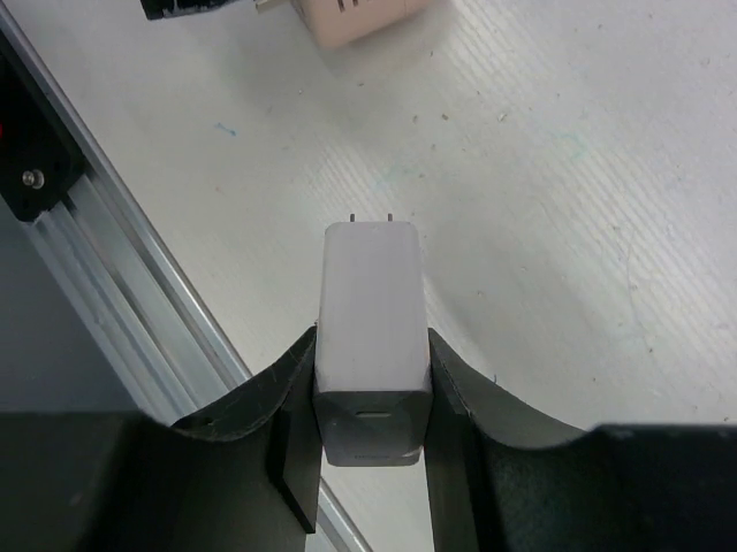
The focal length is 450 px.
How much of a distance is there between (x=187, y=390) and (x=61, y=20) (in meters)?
0.260

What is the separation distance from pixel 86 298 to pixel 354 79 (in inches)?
9.44

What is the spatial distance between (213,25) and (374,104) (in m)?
0.113

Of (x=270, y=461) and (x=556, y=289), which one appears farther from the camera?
(x=556, y=289)

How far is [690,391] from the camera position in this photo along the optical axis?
21.6 cm

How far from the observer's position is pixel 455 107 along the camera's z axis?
0.231 metres

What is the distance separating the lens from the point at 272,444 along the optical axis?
7.1 centimetres

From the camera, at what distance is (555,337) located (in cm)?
23.1

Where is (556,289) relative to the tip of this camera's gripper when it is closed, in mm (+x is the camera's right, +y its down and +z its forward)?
(92, -15, 78)

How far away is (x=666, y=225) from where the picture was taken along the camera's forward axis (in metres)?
0.210

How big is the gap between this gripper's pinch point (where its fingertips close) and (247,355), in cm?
16.3

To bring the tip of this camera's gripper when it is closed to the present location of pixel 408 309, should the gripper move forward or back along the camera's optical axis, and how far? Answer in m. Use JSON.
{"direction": "back", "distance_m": 0.034}

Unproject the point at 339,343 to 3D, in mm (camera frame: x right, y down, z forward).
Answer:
(-9, 14, 109)

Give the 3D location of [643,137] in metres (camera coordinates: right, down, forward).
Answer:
(0.123, -0.068, 0.208)

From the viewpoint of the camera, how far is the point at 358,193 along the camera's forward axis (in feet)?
0.826

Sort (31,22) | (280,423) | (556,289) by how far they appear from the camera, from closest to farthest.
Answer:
(280,423), (556,289), (31,22)

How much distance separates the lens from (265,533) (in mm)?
72

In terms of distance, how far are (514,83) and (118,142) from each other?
9.85 inches

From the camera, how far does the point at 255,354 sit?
11.25 inches

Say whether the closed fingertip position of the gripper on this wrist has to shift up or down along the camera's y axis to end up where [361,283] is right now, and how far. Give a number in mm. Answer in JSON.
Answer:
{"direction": "up", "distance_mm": 18}

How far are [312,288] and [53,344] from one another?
0.723ft

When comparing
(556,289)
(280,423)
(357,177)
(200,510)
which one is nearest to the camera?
(200,510)

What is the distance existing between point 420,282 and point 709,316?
0.556 feet

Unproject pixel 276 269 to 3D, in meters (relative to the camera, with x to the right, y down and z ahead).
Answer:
(-0.061, -0.008, 0.273)

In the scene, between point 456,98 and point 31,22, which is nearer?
point 456,98

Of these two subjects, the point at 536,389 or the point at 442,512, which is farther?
the point at 536,389

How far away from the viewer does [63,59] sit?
30.0cm
